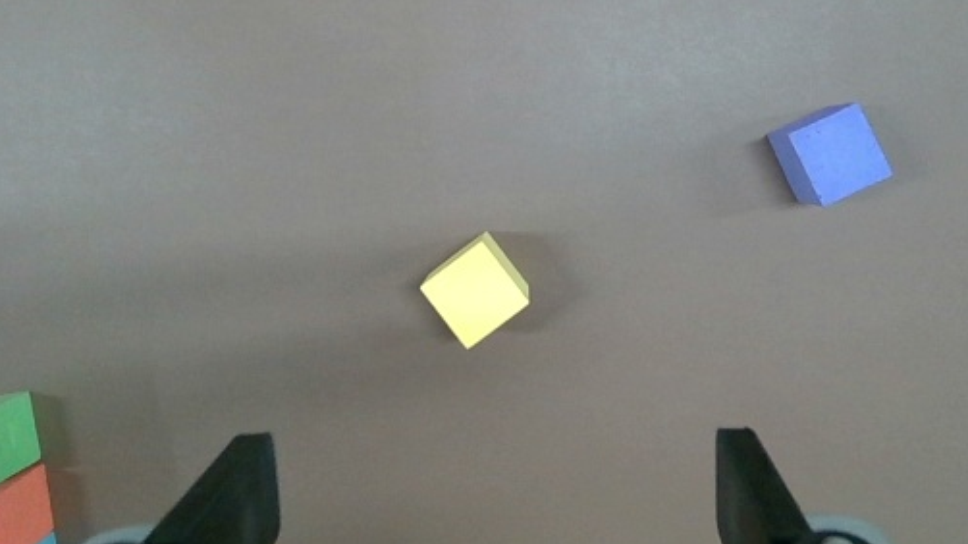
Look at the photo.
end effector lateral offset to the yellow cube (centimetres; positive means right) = -4
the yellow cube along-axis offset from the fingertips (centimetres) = 39
